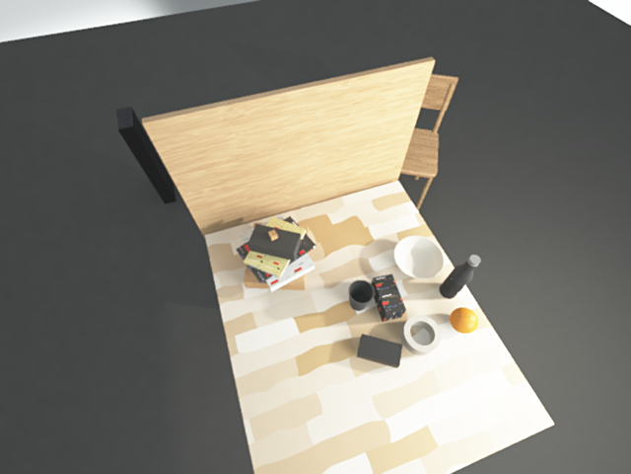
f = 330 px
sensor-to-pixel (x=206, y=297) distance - 2.095 metres
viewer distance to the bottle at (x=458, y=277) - 1.004 metres
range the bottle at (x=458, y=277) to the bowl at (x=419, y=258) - 0.210 metres
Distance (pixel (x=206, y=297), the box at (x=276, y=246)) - 1.233 metres
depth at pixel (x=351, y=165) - 1.245 metres
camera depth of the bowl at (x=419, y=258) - 1.201 metres
